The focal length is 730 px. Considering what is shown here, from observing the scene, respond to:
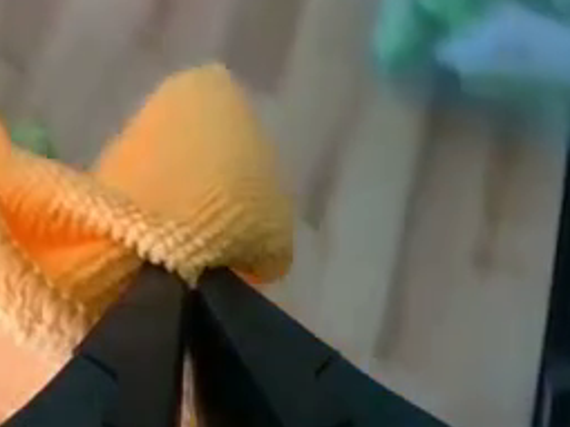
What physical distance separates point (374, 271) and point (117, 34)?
193 mm

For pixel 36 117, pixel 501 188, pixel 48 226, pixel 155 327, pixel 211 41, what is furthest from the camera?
pixel 501 188

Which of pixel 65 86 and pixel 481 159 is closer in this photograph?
pixel 65 86

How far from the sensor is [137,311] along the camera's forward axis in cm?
8.4

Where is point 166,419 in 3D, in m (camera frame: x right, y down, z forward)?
(-0.010, 0.018, 0.062)

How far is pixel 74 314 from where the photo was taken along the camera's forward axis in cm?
11.1

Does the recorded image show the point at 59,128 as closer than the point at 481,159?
Yes

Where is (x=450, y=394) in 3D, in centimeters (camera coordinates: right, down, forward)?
(8.3, 9.4, 41.2)

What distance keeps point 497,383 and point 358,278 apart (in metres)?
0.092

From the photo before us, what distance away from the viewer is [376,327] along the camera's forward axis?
0.407 m

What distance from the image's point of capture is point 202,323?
0.292ft

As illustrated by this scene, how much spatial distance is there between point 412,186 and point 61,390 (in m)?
0.388

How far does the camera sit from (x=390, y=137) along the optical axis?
444 millimetres

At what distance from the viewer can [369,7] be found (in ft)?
1.532

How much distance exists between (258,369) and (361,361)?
33.3 cm

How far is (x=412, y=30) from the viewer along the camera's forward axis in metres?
0.410

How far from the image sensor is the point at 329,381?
0.072m
